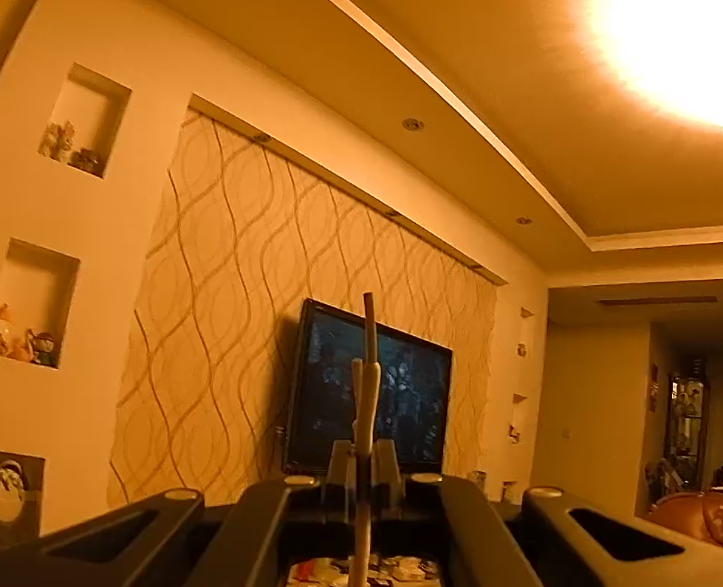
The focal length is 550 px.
[INFO] line length point 14,526 to the dark flat television screen at 413,396: 1.91 m
[INFO] point-to-point distance point 321,326–point 436,77: 1.23 m
[INFO] depth of the dark flat television screen at 413,396: 2.68 m
[INFO] point 64,311 distance from lens: 1.58 m
